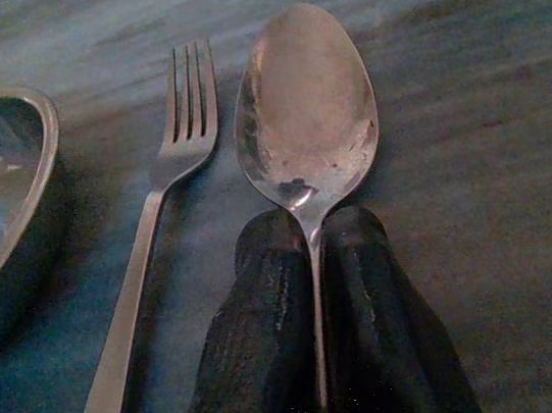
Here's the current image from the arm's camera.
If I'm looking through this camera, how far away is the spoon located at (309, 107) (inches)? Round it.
It's roughly 5 in from the lens.
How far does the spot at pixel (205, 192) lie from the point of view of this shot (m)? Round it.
Roughly 0.13 m.
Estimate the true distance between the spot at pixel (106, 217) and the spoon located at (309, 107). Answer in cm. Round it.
8 cm
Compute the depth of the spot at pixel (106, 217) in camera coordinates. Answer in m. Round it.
The camera is 0.14 m from the spot at pixel (106, 217).
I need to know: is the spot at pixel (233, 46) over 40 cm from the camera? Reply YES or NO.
NO
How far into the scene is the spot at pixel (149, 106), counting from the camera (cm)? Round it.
It's about 17 cm away.
